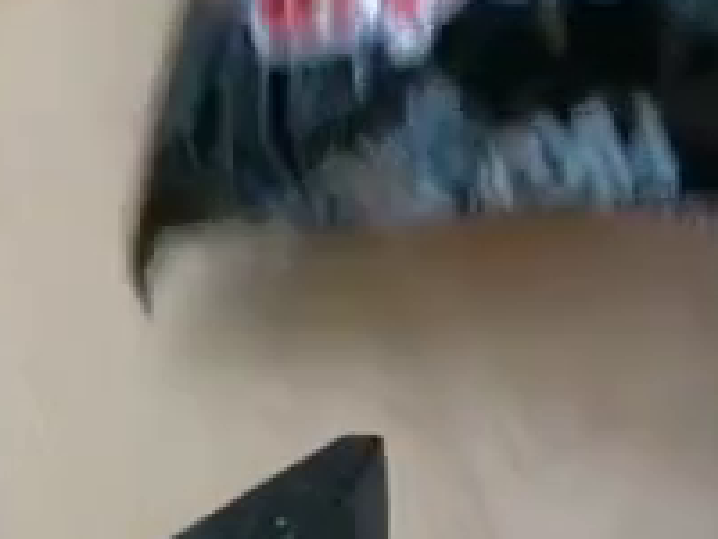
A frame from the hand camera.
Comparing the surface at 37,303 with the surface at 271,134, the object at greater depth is the surface at 37,303.
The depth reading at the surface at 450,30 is 0.106 m.
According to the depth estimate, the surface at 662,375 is 0.144 m from the camera.
